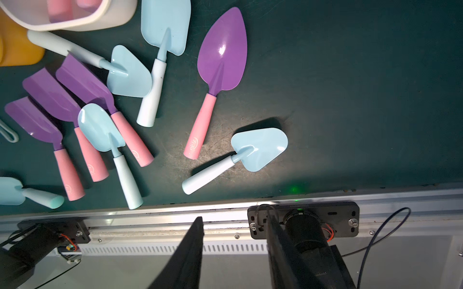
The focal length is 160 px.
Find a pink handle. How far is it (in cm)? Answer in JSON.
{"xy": [203, 119], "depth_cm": 25.9}
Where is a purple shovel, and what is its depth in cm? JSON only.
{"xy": [222, 55], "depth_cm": 24.0}
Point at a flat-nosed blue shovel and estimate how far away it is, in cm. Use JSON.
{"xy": [98, 128], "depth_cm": 29.9}
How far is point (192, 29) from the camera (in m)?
0.241
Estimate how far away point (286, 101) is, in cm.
25.5
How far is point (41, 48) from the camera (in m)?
0.264
